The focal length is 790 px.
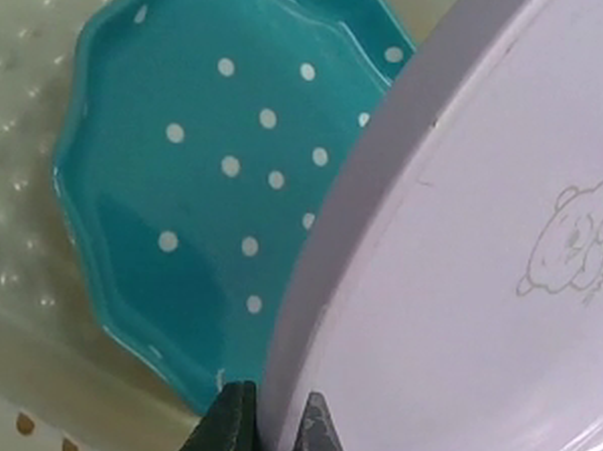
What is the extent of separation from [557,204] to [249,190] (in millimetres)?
170

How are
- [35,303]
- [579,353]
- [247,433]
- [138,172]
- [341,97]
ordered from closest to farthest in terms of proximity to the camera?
[247,433], [579,353], [138,172], [35,303], [341,97]

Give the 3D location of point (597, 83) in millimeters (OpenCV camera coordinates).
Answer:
(57, -27, 150)

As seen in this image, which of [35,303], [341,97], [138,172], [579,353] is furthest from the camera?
[341,97]

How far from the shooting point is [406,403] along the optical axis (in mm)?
167

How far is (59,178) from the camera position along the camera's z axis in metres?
0.258

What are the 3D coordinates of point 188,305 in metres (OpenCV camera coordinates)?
(-0.042, 0.030, 0.294)

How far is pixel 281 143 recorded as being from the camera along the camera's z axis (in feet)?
1.077

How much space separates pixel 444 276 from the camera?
0.503 feet

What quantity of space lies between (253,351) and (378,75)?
13.8 centimetres

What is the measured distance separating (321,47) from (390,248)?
0.221 metres

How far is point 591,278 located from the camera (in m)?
0.191

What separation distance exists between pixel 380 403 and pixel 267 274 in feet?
0.534

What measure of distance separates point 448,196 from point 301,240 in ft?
0.629

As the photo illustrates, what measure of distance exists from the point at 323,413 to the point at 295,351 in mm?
21

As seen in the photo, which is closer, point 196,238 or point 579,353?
point 579,353

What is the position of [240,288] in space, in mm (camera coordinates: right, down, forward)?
(-24, 25, 310)

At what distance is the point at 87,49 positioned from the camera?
10.54 inches

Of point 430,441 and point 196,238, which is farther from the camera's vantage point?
point 196,238

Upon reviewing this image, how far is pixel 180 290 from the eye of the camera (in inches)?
11.53

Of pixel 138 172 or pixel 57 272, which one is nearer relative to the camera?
pixel 138 172

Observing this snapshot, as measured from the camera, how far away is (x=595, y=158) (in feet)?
0.541

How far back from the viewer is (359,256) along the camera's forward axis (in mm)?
99
